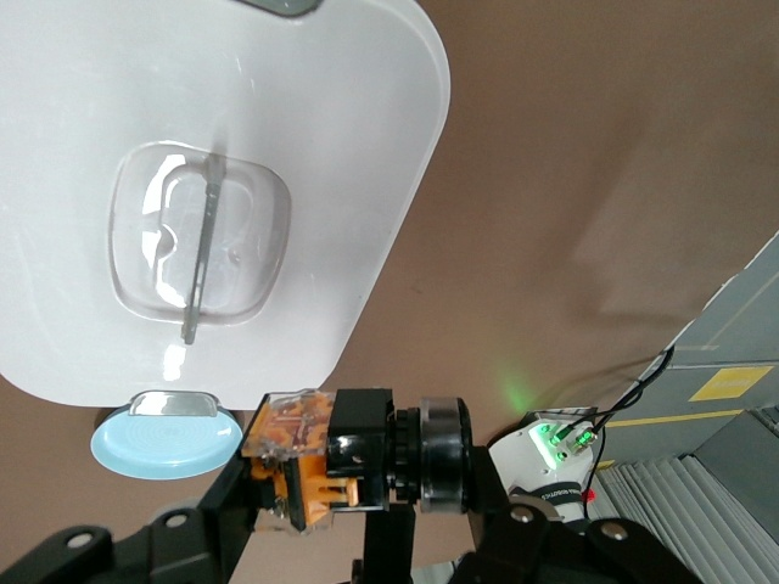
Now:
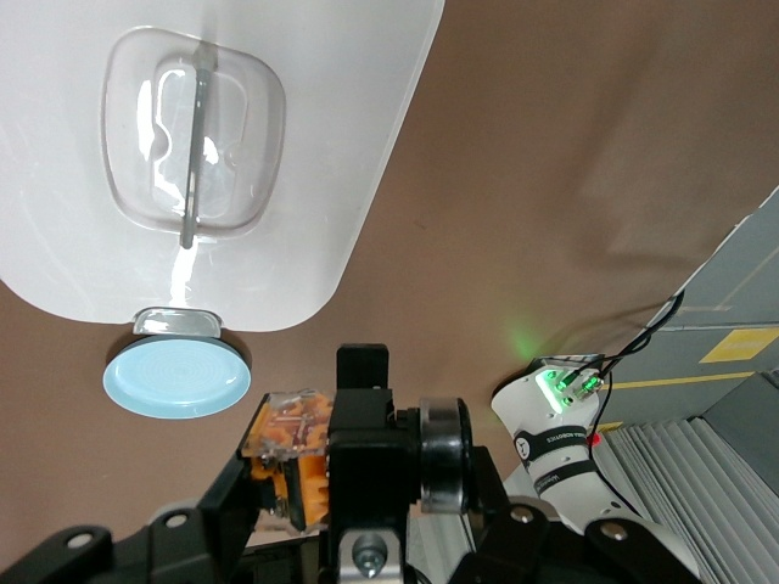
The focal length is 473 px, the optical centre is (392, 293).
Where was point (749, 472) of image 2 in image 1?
[742, 513]
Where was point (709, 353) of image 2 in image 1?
[698, 391]
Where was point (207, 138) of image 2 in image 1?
[213, 237]
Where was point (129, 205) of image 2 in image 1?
[132, 298]
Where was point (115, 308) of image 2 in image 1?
[111, 392]
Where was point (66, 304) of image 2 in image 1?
[61, 390]
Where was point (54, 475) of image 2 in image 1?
[31, 538]
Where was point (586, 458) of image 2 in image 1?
[581, 516]
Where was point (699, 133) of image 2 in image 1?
[685, 202]
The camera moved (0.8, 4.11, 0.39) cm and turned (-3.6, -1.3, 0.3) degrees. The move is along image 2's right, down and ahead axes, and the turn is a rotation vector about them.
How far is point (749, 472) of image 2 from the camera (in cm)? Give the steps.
Match in image 1: (742, 513)
Lens distortion: small
With the camera's turn undone = (742, 513) rotated by (3.6, 1.3, -0.3) degrees = (750, 479)
Shift in y = 479 − 472 = 7 px, too small to triangulate
Estimated depth ≈ 298.6 cm
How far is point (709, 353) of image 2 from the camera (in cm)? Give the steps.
Match in image 1: (698, 391)
Lens distortion: small
With the camera's turn undone = (698, 391) rotated by (3.6, 1.3, -0.3) degrees = (710, 360)
Shift in y = 360 − 353 = 7 px, too small to triangulate
Estimated depth ≈ 266.4 cm
